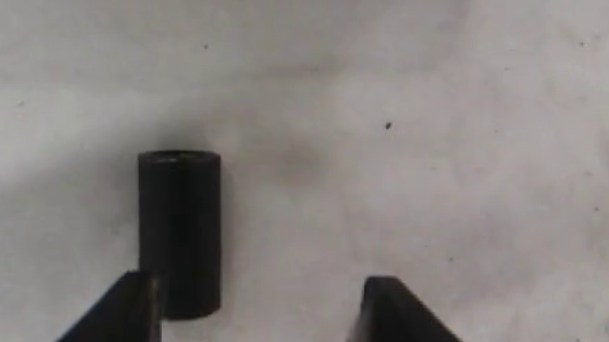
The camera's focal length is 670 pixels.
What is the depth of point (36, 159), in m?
0.145
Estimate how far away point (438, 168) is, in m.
0.167
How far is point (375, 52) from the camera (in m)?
0.161
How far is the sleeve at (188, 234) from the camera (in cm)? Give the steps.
True size ≈ 1.7 cm
Edges: (139, 234), (220, 234)
Size in pixels = 220 - 139 = 81 px
Distance from the camera = focal length × true size / size in pixels = 670 × 1.7 / 81 = 14.1 cm
